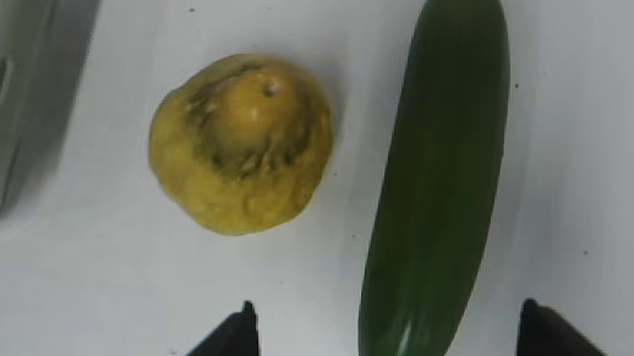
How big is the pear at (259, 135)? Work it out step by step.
True size ≈ 7.2 cm
Edges: (169, 196), (324, 93)
Size in the image = √((324 - 169)² + (196 - 93)²) = 186 px
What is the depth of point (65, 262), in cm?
27.0
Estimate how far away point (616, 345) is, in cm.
27.4
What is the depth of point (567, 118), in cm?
28.2
